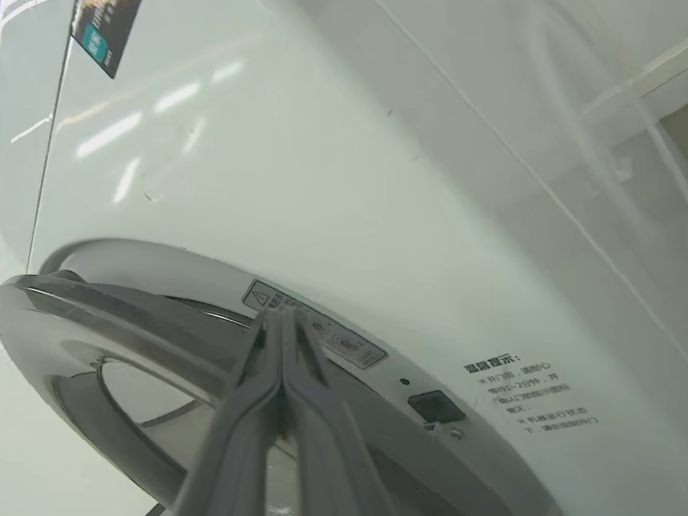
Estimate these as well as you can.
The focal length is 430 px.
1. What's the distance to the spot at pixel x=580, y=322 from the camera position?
About 15.5 centimetres.
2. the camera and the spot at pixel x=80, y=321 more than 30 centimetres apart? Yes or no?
no
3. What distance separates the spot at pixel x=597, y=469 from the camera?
The depth is 18.5 centimetres.
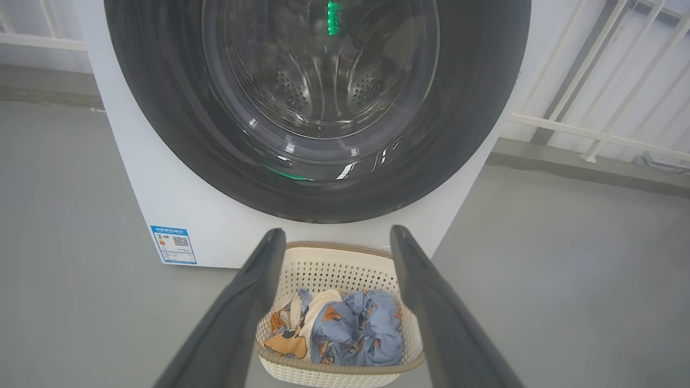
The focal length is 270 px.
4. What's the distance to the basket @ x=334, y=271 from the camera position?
About 56.0 centimetres.
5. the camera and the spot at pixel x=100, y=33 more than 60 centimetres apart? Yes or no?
no
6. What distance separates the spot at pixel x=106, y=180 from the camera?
The depth is 74.7 centimetres.
